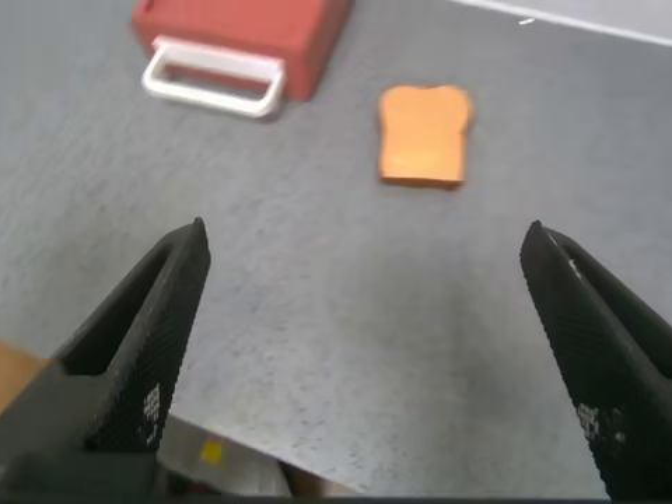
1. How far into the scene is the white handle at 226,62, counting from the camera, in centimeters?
about 48.1 cm
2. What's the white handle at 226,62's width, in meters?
about 0.063 m
